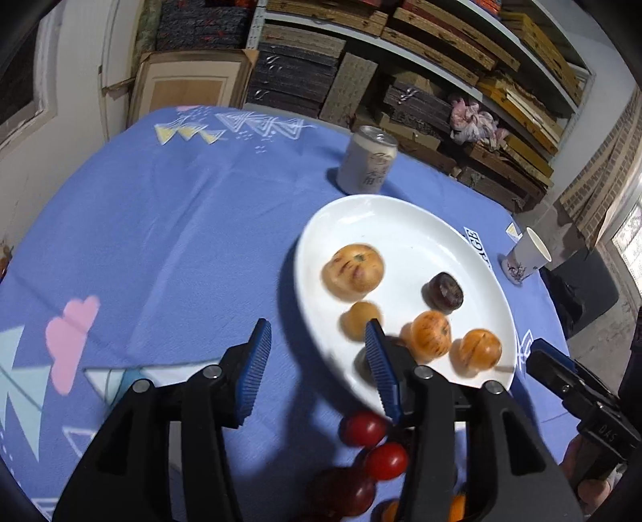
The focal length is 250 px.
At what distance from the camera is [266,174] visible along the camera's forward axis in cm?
30.0

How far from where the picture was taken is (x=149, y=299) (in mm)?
160

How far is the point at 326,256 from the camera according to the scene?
21.6 cm

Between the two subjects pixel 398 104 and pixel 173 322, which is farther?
pixel 398 104

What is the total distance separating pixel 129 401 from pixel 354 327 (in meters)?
0.15

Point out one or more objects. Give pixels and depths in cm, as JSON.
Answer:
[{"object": "small tan fruit", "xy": [359, 320], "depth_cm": 17.4}, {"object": "white plate", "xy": [405, 225], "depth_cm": 28.8}, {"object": "large orange fruit", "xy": [476, 353], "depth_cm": 17.2}, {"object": "paper cup", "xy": [526, 255], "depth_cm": 29.4}, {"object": "drink can", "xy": [367, 161], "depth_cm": 28.1}]

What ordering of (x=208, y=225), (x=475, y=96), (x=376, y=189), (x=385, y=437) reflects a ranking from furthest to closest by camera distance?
(x=475, y=96) > (x=376, y=189) > (x=208, y=225) > (x=385, y=437)

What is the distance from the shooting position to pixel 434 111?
97.9 centimetres

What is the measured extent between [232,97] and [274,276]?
3.612 ft

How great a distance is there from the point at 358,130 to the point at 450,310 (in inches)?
9.40

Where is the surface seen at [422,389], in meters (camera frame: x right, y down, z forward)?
(0.035, 0.042, 0.070)

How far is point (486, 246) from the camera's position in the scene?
37.0 centimetres

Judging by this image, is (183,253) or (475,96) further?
(475,96)

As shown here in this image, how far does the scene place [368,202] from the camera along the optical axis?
268 millimetres

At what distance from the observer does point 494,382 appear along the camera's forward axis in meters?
0.06

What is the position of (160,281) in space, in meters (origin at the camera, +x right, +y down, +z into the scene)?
(-0.127, 0.014, 0.172)

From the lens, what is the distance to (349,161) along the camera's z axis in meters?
0.30

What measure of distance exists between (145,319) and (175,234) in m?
0.09
